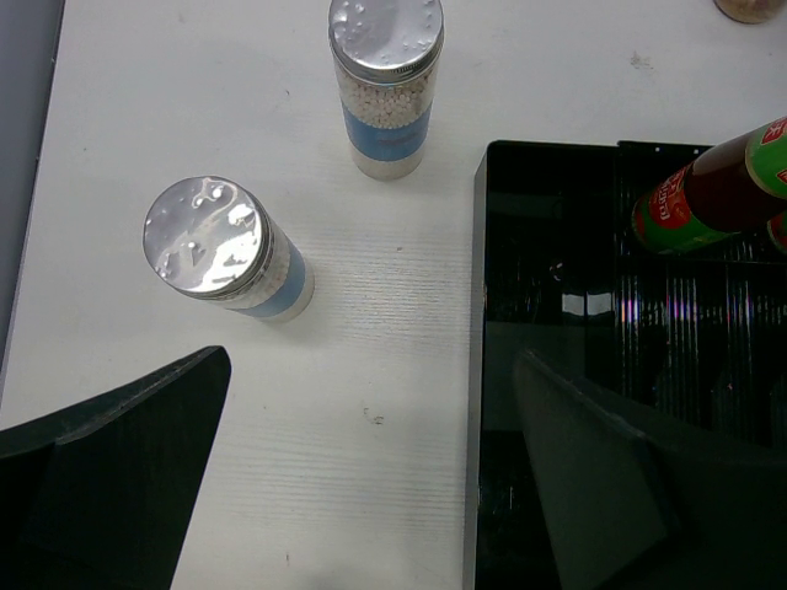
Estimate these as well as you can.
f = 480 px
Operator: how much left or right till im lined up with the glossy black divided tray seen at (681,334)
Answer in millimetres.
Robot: Right 222 mm
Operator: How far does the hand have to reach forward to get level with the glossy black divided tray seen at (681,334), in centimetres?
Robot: Approximately 12.5 cm
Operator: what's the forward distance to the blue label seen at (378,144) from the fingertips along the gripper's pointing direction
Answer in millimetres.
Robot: Approximately 197 mm
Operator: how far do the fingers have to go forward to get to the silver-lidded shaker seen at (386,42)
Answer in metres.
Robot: Approximately 0.163 m
